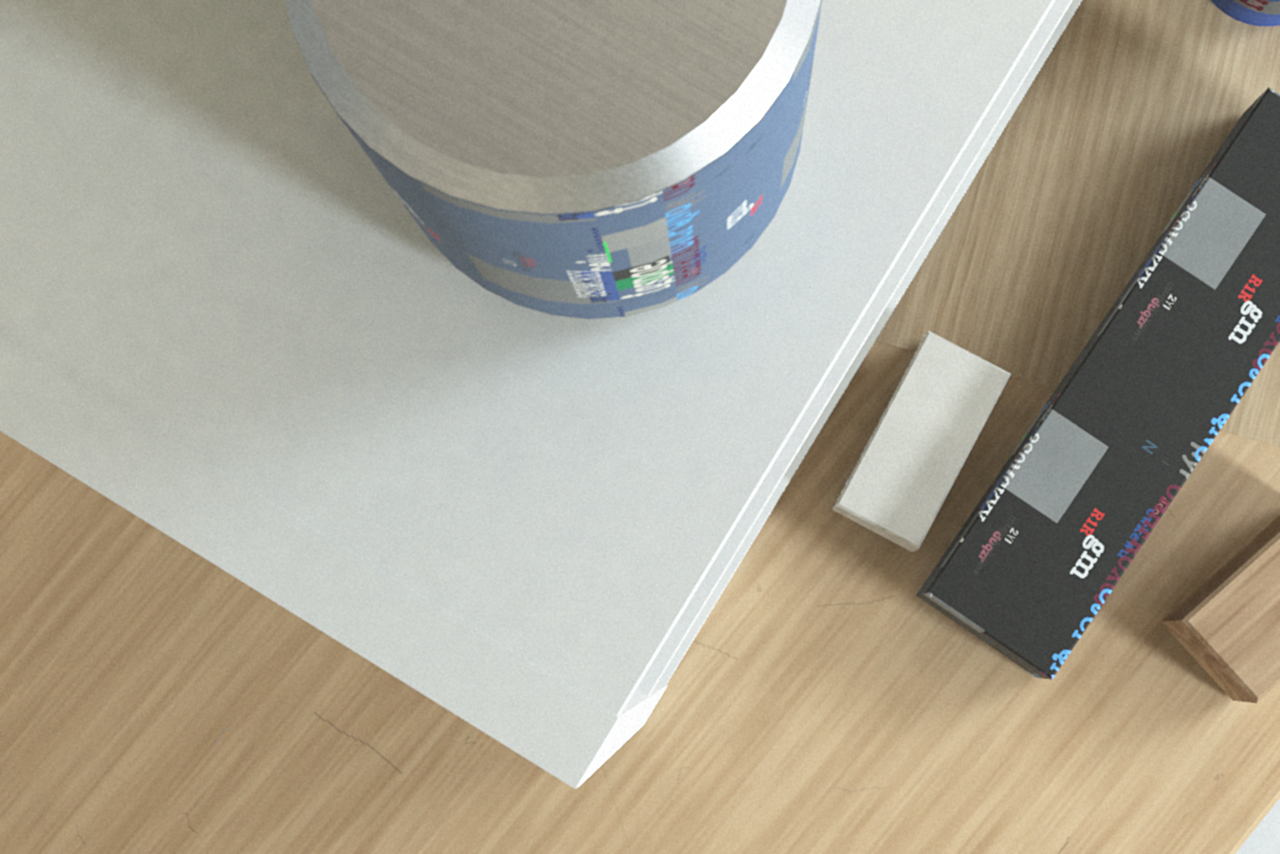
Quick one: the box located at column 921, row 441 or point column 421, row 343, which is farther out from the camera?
The box located at column 921, row 441.
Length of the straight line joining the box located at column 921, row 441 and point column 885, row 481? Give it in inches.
0.7 inches.
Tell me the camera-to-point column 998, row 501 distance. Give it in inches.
28.0 inches.
